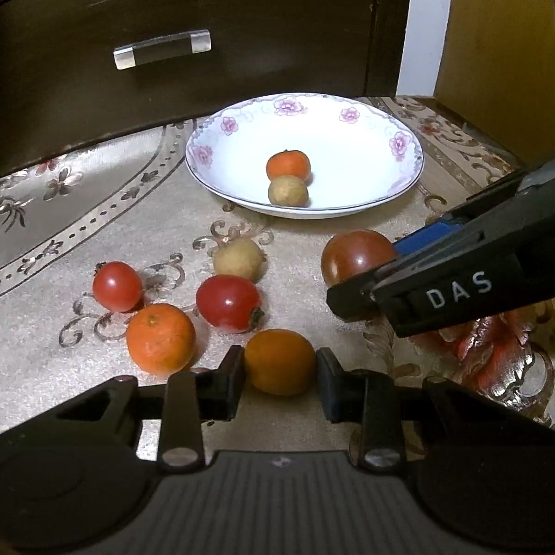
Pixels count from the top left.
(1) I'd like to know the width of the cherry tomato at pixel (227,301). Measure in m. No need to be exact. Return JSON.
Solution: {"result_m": 0.03}
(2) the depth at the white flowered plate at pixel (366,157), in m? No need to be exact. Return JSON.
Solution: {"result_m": 0.27}
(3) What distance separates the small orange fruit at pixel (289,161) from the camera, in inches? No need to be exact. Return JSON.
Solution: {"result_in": 9}
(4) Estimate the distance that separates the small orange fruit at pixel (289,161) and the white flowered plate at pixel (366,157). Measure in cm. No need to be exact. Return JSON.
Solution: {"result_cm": 8}
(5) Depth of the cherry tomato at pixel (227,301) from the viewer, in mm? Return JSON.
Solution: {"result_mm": 165}
